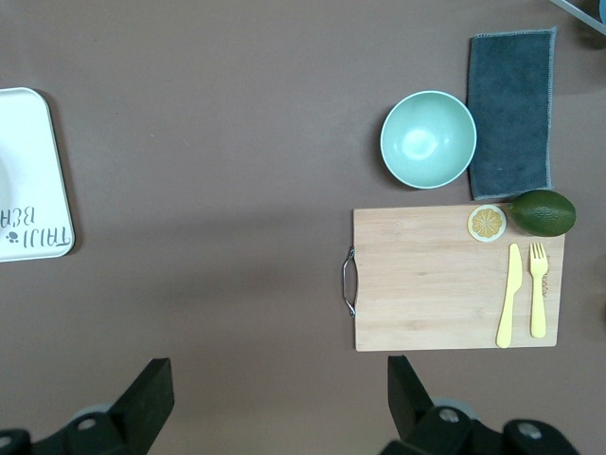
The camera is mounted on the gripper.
From the viewpoint of someone looking back toward the camera, is the wooden board at (432, 283) on their right or left? Answer in JSON.
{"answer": "left"}
If the photo were mistakenly rotated 180 degrees and then flipped left-to-right, which side of centre would the wooden board at (432, 283) be on, left or right? Answer in JSON.
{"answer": "right"}
